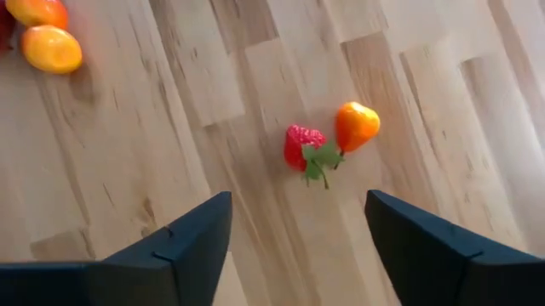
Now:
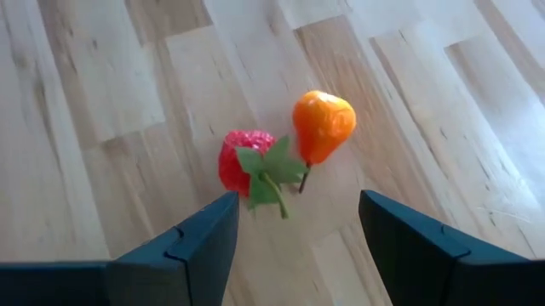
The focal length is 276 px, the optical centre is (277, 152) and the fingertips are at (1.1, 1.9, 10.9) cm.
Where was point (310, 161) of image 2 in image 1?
[344, 149]
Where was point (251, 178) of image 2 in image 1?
[307, 162]
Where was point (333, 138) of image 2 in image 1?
[362, 138]
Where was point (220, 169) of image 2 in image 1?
[285, 153]
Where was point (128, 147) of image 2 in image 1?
[220, 131]
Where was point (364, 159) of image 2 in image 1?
[382, 149]
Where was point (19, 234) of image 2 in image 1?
[160, 185]
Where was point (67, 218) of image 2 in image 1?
[187, 177]
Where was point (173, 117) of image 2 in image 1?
[250, 110]
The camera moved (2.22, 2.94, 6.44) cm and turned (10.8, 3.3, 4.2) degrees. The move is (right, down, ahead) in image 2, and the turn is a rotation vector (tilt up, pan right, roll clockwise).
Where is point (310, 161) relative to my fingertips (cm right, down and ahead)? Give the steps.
In image 1: (344, 149)
Lens distortion: small
Corrected for the turn = (344, 149) rotated by (-10.8, -3.3, -4.2) degrees = (330, 197)
Shift in y = 197 - 161 = 36 px
Pixels from centre = 197 - 152 = 45 px
Depth = (focal length * move down - pixels from centre * move ahead) / shift = (276 * 2.94 - 45 * 6.44) / 36 = (811.44 - 289.8) / 36 = 521.64 / 36 = 14.5 cm
Right of the camera = (x - centre x) * depth / focal length = (310 - 277) * 14.5 / 276 = 1.7 cm
Down from the camera = (y - centre y) * depth / focal length = (161 - 152) * 14.5 / 276 = 0.5 cm
From the fingertips = (right, down, depth) - fingertips = (1.7, 0.5, 14.5) - (1.1, 1.9, 10.9) = (0.6, -1.4, 3.6) cm
Between the fingers? no
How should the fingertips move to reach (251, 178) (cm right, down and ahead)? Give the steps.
In image 1: (307, 162)
Lens distortion: small
Corrected for the turn = (307, 162) rotated by (-10.8, -3.3, -4.2) degrees = (294, 213)
Shift in x = 294 - 251 = 43 px
Pixels from centre = 294 - 277 = 17 px
Depth = (focal length * move right - pixels from centre * move ahead) / shift = (276 * 2.22 - 17 * 6.44) / 43 = (612.72 - 109.48) / 43 = 503.24 / 43 = 11.7 cm
Right of the camera = (x - centre x) * depth / focal length = (251 - 277) * 11.7 / 276 = -1.1 cm
Down from the camera = (y - centre y) * depth / focal length = (178 - 152) * 11.7 / 276 = 1.1 cm
From the fingertips = (right, down, depth) - fingertips = (-1.1, 1.1, 11.7) - (1.1, 1.9, 10.9) = (-2.2, -0.8, 0.8) cm
Between the fingers? maybe
